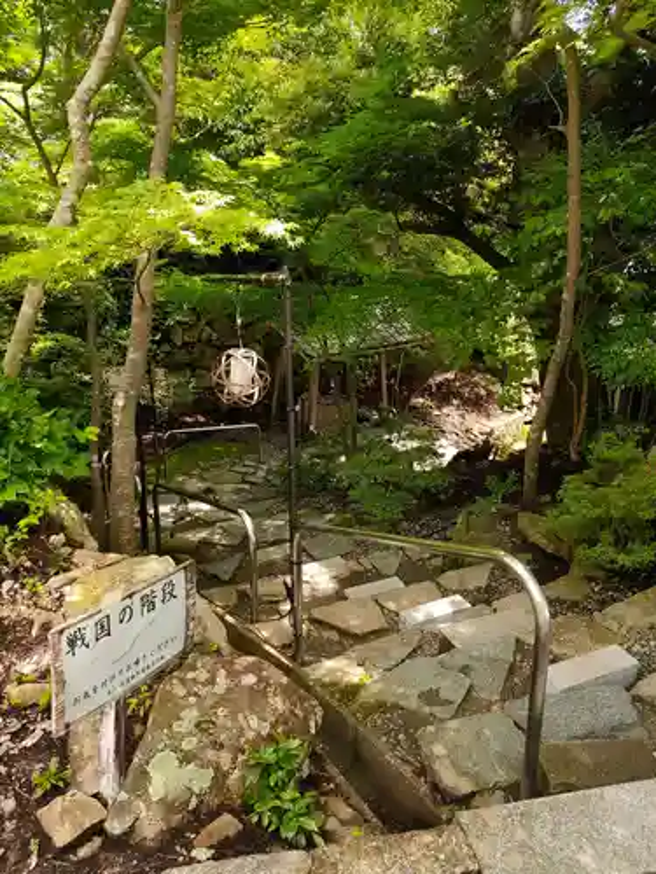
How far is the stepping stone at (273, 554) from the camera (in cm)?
700.4
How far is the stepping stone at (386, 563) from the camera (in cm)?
665.6
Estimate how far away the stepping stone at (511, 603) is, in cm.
495.9
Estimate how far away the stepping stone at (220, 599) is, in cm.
589.6
